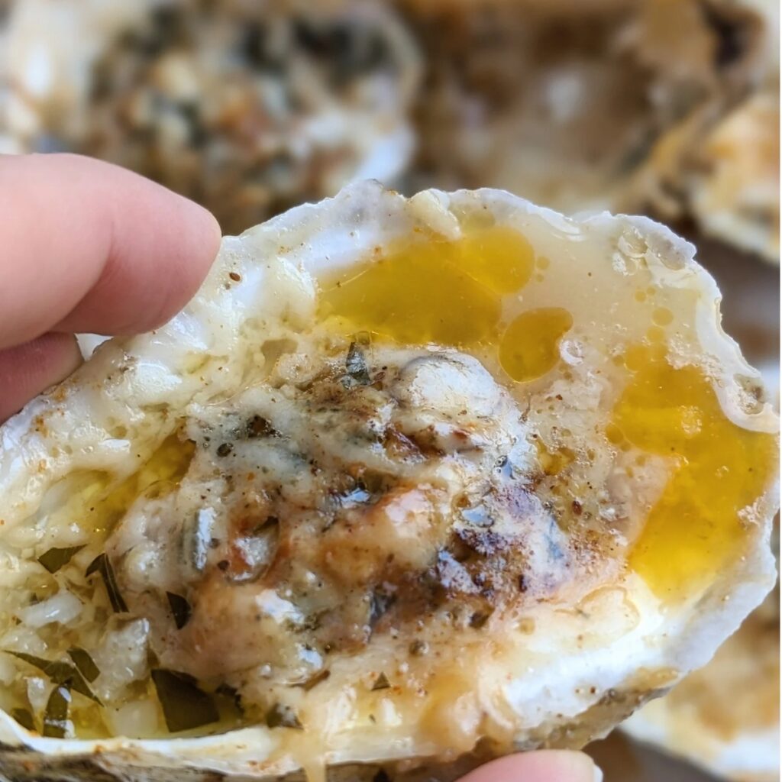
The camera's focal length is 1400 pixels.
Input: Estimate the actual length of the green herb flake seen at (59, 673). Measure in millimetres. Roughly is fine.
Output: approx. 11 mm
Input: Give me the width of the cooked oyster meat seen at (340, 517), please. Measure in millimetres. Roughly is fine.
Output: approx. 29 mm
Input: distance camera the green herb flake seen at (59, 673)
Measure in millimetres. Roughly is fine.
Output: approx. 139 mm
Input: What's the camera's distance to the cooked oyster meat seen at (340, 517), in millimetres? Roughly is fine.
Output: approx. 138 mm
